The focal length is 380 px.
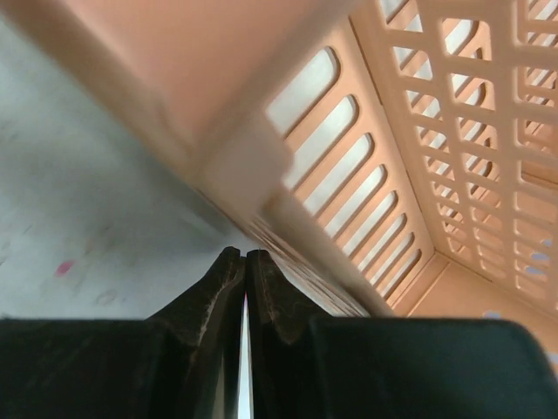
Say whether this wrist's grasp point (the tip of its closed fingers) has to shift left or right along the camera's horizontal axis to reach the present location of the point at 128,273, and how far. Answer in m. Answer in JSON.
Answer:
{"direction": "left", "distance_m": 0.038}

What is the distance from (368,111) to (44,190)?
128 mm

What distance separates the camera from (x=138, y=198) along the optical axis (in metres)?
0.12

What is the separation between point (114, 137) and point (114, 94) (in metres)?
0.01

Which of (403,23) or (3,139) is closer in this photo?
(3,139)

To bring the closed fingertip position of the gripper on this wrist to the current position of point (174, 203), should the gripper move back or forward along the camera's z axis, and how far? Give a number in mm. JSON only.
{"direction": "back", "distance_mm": 22}

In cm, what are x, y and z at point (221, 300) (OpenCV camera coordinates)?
(-1.4, 2.2, 8.9)

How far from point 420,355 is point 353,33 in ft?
0.44

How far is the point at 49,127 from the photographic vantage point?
0.304ft

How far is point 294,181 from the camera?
0.16 metres

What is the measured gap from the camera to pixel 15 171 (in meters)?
0.09

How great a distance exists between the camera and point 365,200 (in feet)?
0.65

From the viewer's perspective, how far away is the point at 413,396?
0.100ft

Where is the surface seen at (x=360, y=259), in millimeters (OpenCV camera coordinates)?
(46, 28, 219)

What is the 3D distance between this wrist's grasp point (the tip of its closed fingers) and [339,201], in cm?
6.0

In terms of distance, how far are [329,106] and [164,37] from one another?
0.236 ft

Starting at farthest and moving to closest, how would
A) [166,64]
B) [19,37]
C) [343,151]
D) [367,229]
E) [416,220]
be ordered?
1. [416,220]
2. [367,229]
3. [343,151]
4. [166,64]
5. [19,37]

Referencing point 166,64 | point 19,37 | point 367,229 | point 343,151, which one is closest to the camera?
point 19,37

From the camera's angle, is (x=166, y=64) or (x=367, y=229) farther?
(x=367, y=229)

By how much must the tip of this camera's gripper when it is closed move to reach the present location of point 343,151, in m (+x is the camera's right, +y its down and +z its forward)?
(0.042, -0.044, 0.021)

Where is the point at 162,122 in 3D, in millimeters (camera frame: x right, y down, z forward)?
(-35, -26, 110)

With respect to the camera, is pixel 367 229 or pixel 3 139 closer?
pixel 3 139

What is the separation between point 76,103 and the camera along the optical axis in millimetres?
94

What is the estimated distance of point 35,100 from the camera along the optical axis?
0.09 m

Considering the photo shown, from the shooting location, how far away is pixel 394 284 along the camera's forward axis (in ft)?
0.83
